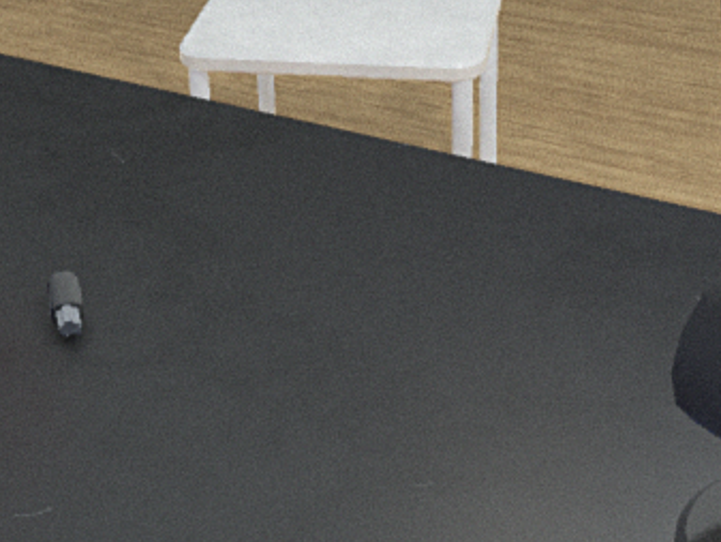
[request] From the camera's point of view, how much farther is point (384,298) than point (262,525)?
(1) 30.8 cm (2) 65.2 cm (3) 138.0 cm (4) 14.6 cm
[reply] (4)
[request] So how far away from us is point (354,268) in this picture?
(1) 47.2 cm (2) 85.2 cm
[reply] (2)
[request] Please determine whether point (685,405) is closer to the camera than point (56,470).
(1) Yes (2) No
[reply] (1)
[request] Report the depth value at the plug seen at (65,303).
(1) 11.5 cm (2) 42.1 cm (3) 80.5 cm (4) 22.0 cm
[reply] (3)
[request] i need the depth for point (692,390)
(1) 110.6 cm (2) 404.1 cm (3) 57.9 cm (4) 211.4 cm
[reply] (3)
